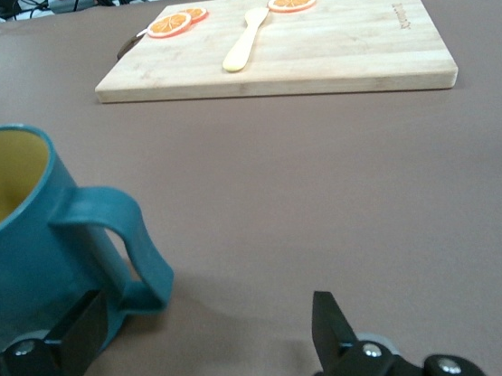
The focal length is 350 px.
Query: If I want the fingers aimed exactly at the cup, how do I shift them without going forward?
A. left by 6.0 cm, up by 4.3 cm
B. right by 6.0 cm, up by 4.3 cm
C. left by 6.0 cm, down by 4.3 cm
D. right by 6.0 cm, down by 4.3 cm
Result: A. left by 6.0 cm, up by 4.3 cm
